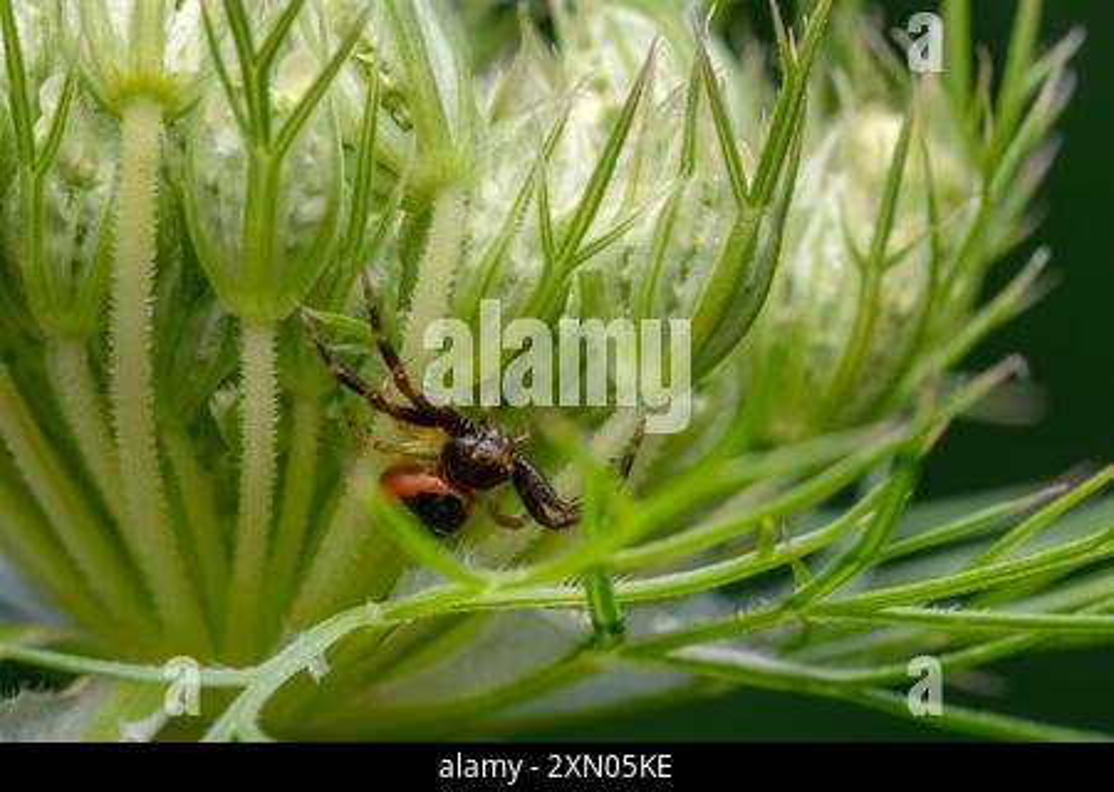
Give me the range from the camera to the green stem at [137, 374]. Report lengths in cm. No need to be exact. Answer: 13
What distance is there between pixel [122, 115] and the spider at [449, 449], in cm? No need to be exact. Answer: 2
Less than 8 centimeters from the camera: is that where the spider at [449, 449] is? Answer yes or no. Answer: No
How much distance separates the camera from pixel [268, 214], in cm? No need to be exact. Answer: 12
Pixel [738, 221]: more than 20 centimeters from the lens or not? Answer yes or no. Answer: No
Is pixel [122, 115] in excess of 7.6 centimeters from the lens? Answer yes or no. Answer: Yes
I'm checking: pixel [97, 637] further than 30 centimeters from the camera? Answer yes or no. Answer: No
